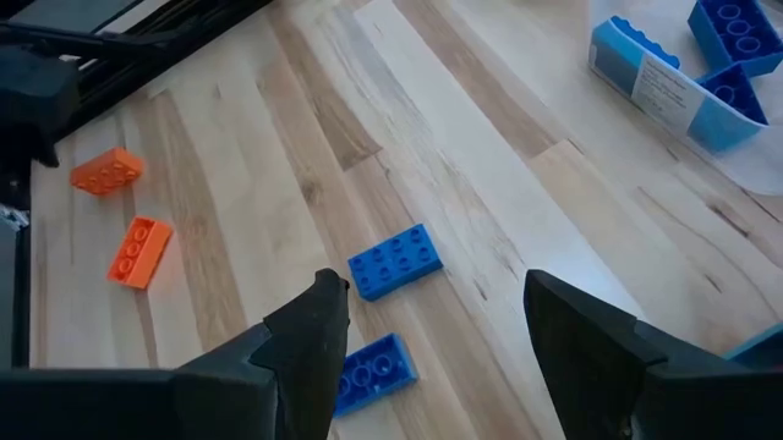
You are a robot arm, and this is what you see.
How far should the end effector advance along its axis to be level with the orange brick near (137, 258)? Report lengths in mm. 238 millimetres
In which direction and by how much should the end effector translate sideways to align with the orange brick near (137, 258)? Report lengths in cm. left by 25.5 centimetres
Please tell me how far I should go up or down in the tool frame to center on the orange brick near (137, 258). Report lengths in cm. down by 10.5 centimetres
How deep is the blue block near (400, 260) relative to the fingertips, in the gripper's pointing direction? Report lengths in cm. 16.8 centimetres
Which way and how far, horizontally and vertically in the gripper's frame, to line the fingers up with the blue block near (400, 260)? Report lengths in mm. left by 9 millimetres, down by 72 millimetres
